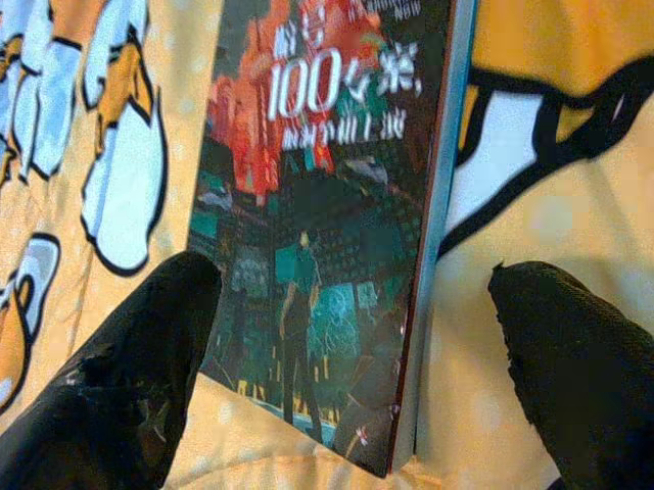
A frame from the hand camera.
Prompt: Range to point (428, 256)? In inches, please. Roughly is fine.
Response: 5

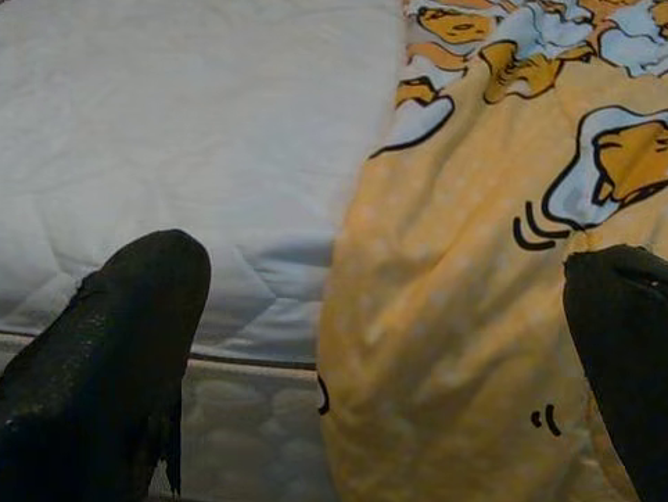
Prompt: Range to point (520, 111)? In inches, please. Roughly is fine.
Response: 21

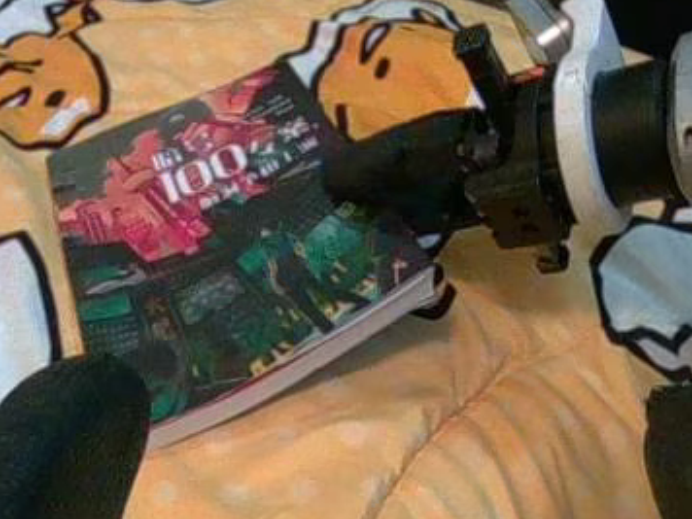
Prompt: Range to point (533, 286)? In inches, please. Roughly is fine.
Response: 14

